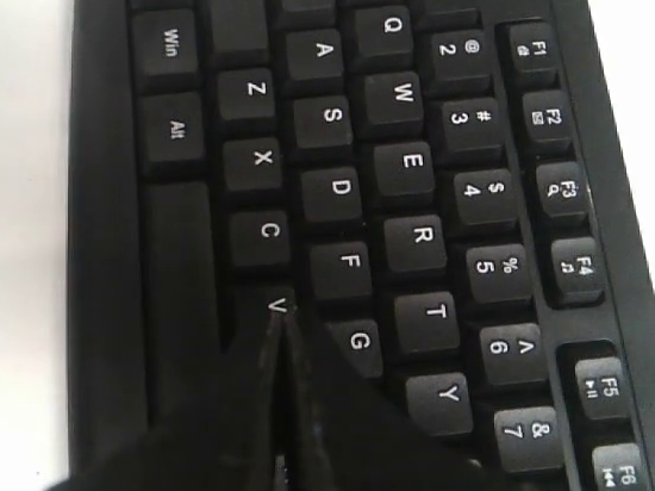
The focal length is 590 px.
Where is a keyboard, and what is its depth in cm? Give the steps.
Position in the image: (372, 141)
Edge pixels: (69, 241), (641, 241)
Apparent size = 641 - 69 = 572 px
Real size: about 14.4 cm
Distance = focal length * real size / apparent size = 590 * 14.4 / 572 = 14.9 cm
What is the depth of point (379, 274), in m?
0.144
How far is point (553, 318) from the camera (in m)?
0.143
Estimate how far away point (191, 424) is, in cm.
7.4
